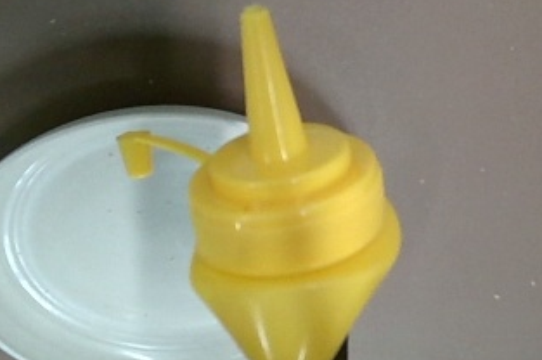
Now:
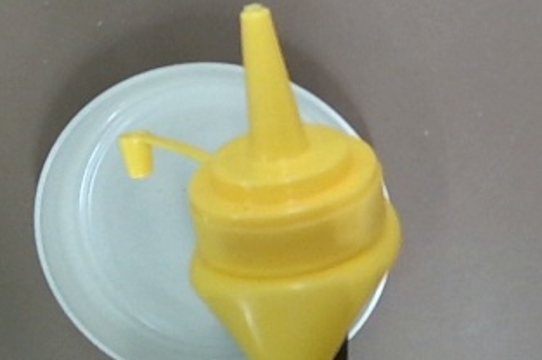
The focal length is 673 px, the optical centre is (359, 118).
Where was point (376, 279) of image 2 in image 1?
moved
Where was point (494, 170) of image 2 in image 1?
[473, 217]
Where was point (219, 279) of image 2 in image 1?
moved
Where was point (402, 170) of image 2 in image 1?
hidden
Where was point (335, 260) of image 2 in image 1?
moved
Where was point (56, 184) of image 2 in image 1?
out of view
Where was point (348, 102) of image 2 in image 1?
hidden
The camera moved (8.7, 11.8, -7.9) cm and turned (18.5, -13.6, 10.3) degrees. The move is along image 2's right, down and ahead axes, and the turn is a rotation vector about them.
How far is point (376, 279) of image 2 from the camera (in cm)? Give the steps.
Same point in image 1: it moved, so can't triangulate
Depth ≈ 12.8 cm
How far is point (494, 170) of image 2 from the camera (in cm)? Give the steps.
Same point in image 1: (473, 217)
Lens distortion: small
With the camera's turn undone = (473, 217) rotated by (-18.5, 13.6, -10.3) degrees = (713, 434)
Shift in y = 434 - 170 = 264 px
Pixels from centre = 434 - 118 = 316 px
Depth = (focal length · move down - pixels from centre · move ahead) / shift = (673 · 11.8 - 316 · (-7.9)) / 264 = (7941.4 - (-2496.4)) / 264 = 10437.8 / 264 = 39.5 cm
